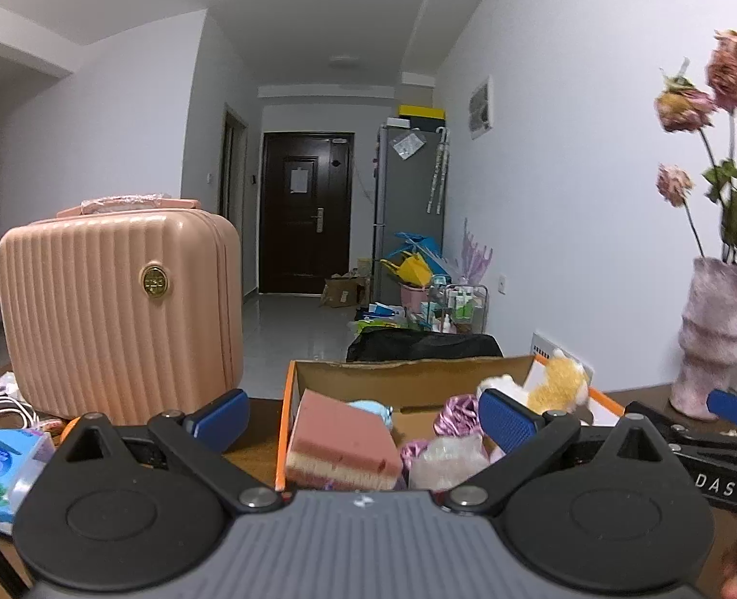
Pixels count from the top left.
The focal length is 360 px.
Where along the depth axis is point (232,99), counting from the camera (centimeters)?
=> 297.8 centimeters, roughly.
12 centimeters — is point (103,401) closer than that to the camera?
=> no
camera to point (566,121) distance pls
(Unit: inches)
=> About 42.6 inches from the camera.
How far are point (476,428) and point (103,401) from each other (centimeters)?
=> Best guess: 38.3 centimeters.
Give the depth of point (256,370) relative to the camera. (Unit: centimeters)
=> Around 230.1 centimeters.
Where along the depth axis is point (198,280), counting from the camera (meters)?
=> Somewhere near 0.290 meters.
